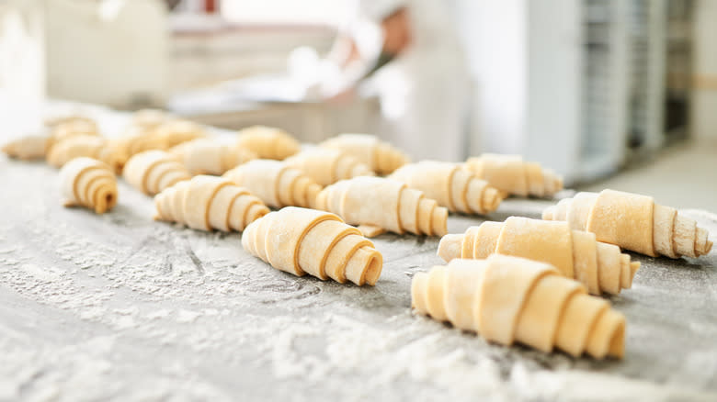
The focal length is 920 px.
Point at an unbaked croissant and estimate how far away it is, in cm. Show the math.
Location: (519, 306)
Edges: (413, 280), (624, 331)
Size in pixels = √((624 - 413)² + (331 - 280)²) = 217 px
Physical size ≈ 11.5 cm
Depth = focal length × physical size / size in pixels = 920 × 11.5 / 217 = 48.8 cm
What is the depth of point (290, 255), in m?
0.587
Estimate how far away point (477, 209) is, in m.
0.702
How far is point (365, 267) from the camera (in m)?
0.572
